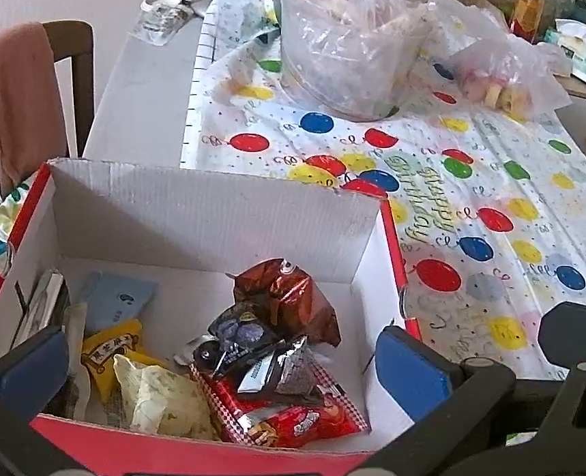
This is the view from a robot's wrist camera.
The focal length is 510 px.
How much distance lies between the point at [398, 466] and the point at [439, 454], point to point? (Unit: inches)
0.3
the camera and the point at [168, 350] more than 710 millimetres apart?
No.
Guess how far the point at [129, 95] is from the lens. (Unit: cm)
64.0
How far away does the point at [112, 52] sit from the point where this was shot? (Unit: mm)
1048
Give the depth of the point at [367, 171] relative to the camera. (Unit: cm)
60.8
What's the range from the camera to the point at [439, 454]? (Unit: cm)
6.9
